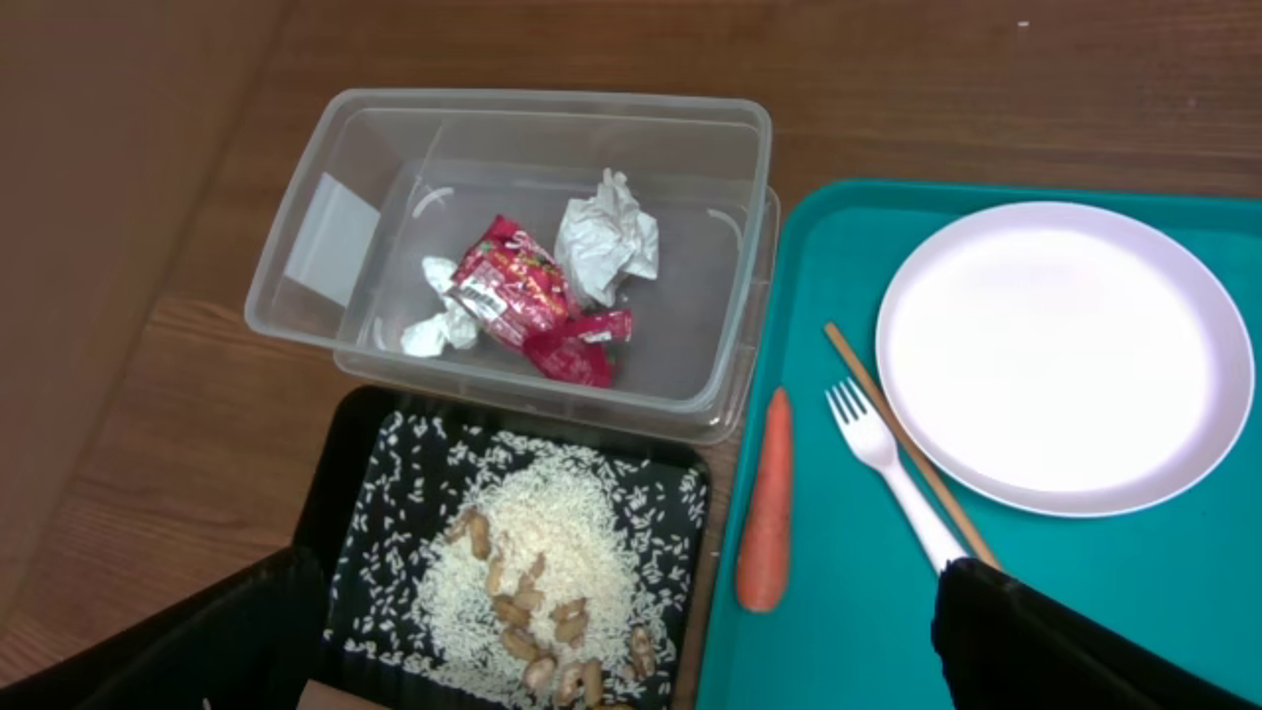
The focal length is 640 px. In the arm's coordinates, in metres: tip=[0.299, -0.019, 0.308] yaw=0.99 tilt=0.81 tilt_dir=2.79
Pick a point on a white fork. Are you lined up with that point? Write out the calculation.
White fork: at (864, 432)
Going straight down, the gripper lands at: (746, 578)
Error right in the image ≈ 0.072 m
Error up in the image ≈ 0.083 m
Image right, in the arm's axes = (cos(yaw), sin(yaw)) = (cos(0.99), sin(0.99)) = (0.549, 0.836)
Image up, in the arm's axes = (-sin(yaw), cos(yaw)) = (-0.836, 0.549)
Move = error right × image right + error up × image up = 0.072 × (0.549, 0.836) + 0.083 × (-0.836, 0.549) = (-0.030, 0.106) m
Target = tip + move = (0.299, -0.019) + (-0.030, 0.106) = (0.269, 0.087) m
Distance to move = √((-0.030)² + 0.106²) = 0.110 m
Lined up (within 0.02 m)? 0.110 ≥ 0.02, so no
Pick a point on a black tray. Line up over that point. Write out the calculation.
Black tray: at (379, 681)
Going straight down, the gripper lands at: (746, 578)
Error right in the image ≈ -0.242 m
Error up in the image ≈ -0.068 m
Image right, in the arm's axes = (cos(yaw), sin(yaw)) = (cos(0.99), sin(0.99)) = (0.549, 0.836)
Image up, in the arm's axes = (-sin(yaw), cos(yaw)) = (-0.836, 0.549)
Move = error right × image right + error up × image up = -0.242 × (0.549, 0.836) + (-0.068) × (-0.836, 0.549) = (-0.076, -0.240) m
Target = tip + move = (0.299, -0.019) + (-0.076, -0.240) = (0.223, -0.259) m
Distance to move = √((-0.076)² + (-0.240)²) = 0.252 m
Lined up before the move (within 0.02 m)? 0.252 ≥ 0.02, so no
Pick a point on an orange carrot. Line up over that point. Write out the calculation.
Orange carrot: at (770, 521)
Going straight down, the gripper lands at: (746, 578)
Error right in the image ≈ 0.014 m
Error up in the image ≈ 0.031 m
Image right, in the arm's axes = (cos(yaw), sin(yaw)) = (cos(0.99), sin(0.99)) = (0.549, 0.836)
Image up, in the arm's axes = (-sin(yaw), cos(yaw)) = (-0.836, 0.549)
Move = error right × image right + error up × image up = 0.014 × (0.549, 0.836) + 0.031 × (-0.836, 0.549) = (-0.018, 0.029) m
Target = tip + move = (0.299, -0.019) + (-0.018, 0.029) = (0.281, 0.010) m
Distance to move = √((-0.018)² + 0.029²) = 0.034 m
Lined up before the move (within 0.02 m)? 0.034 ≥ 0.02, so no
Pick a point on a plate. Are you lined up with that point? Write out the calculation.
Plate: at (1067, 352)
Going straight down, the gripper lands at: (746, 578)
Error right in the image ≈ 0.191 m
Error up in the image ≈ 0.126 m
Image right, in the arm's axes = (cos(yaw), sin(yaw)) = (cos(0.99), sin(0.99)) = (0.549, 0.836)
Image up, in the arm's axes = (-sin(yaw), cos(yaw)) = (-0.836, 0.549)
Move = error right × image right + error up × image up = 0.191 × (0.549, 0.836) + 0.126 × (-0.836, 0.549) = (0.000, 0.229) m
Target = tip + move = (0.299, -0.019) + (0.000, 0.229) = (0.299, 0.210) m
Distance to move = √(0.000² + 0.229²) = 0.229 m
Lined up (within 0.02 m)? 0.229 ≥ 0.02, so no
